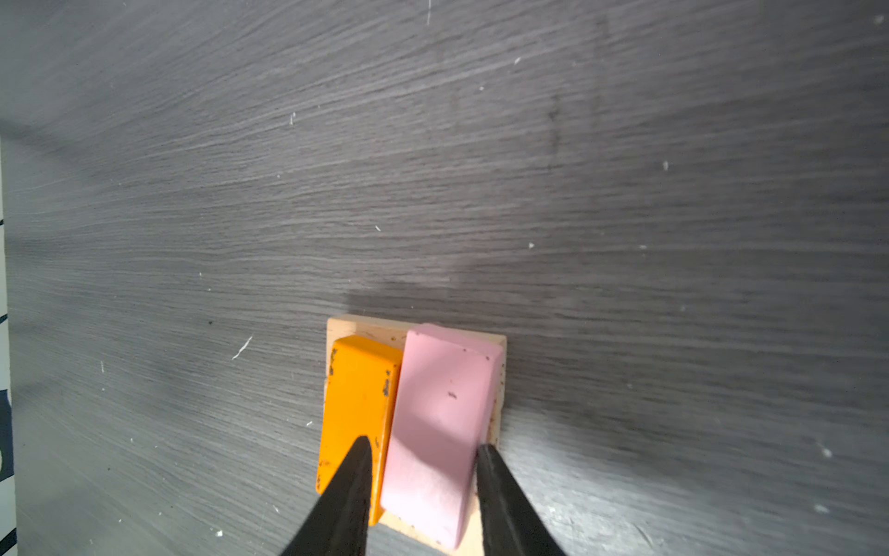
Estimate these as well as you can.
Query: To steer the gripper away from the pink block @ (x=443, y=409), which vertical direction in the image is correct?
A. up
B. down
Result: B. down
Query: If the gripper stays put, does the orange block @ (x=358, y=400) need to shift left to align with it?
A. No
B. Yes
Result: A. No
